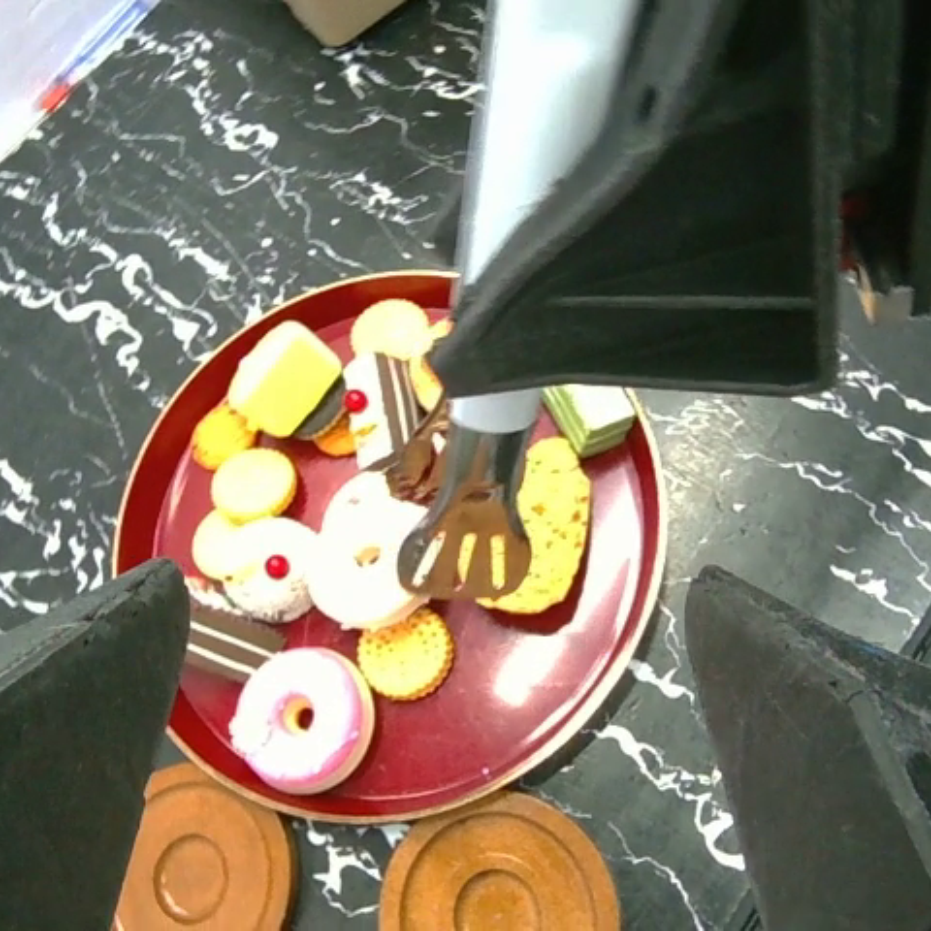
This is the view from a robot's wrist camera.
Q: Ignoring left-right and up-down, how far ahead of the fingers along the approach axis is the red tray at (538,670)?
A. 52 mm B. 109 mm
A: B. 109 mm
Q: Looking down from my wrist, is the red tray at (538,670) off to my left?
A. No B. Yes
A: A. No
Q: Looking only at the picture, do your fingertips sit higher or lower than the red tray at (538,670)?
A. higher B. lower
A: A. higher
